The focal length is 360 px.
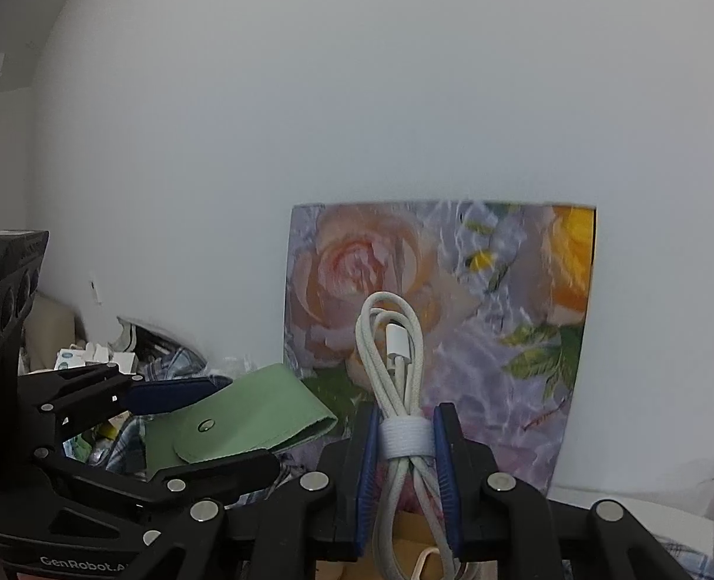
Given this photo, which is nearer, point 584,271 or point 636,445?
point 584,271

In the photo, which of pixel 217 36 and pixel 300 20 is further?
pixel 217 36

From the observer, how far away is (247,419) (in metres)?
0.159

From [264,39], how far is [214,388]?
41.3 centimetres

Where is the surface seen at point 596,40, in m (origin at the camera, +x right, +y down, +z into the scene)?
(0.188, -0.218, 0.199)

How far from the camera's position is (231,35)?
1.292ft

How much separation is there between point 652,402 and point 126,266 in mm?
918

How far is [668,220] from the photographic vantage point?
0.208 m

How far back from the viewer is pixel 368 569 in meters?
0.243

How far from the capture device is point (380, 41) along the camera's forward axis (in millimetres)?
299

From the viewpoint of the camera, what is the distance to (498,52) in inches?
9.74

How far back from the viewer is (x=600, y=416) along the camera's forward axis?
274mm

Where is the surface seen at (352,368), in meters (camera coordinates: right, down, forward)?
(-0.005, 0.076, 0.344)

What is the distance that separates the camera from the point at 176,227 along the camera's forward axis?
537mm

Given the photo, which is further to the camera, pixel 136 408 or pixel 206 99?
pixel 206 99

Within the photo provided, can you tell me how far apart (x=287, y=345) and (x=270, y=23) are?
402mm

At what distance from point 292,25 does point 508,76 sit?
263mm
